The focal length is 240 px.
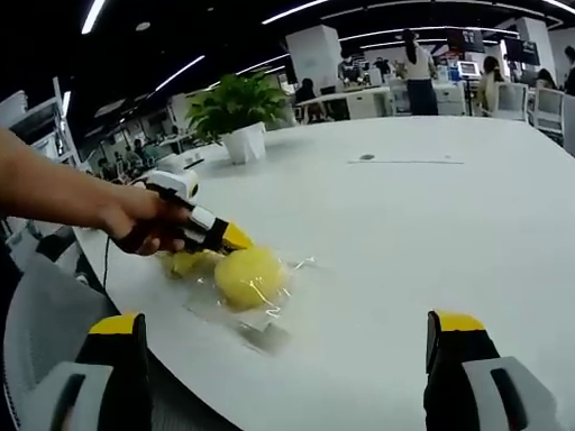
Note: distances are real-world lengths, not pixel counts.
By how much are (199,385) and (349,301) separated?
181mm

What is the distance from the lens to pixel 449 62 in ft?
14.254

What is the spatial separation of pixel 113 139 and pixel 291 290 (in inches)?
259.14

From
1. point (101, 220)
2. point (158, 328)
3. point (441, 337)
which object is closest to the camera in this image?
point (441, 337)

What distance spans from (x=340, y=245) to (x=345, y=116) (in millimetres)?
3533

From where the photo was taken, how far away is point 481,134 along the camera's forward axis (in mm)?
544

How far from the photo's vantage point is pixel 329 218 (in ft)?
1.255

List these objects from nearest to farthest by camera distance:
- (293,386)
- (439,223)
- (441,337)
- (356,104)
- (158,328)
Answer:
(441,337) → (293,386) → (158,328) → (439,223) → (356,104)

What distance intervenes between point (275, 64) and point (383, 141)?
5906 millimetres

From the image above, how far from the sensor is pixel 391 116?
284.2 centimetres

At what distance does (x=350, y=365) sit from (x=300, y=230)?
23.3cm

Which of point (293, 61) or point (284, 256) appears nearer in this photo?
point (284, 256)

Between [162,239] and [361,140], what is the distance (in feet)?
2.149

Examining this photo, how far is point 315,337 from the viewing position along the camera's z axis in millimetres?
207

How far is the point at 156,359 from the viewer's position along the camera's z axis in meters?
0.210

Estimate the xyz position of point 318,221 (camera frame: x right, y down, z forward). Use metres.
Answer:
(0.050, 0.010, 0.383)

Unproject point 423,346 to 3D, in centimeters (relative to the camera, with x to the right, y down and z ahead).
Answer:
(12.0, 11.6, 16.0)

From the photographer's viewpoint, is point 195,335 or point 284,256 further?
point 284,256

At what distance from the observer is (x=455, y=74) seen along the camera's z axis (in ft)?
10.949

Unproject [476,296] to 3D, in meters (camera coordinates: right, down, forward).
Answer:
(0.195, 0.085, 0.175)

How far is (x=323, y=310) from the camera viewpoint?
9.18 inches

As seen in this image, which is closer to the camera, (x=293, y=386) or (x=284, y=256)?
(x=293, y=386)

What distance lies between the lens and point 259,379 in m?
0.178
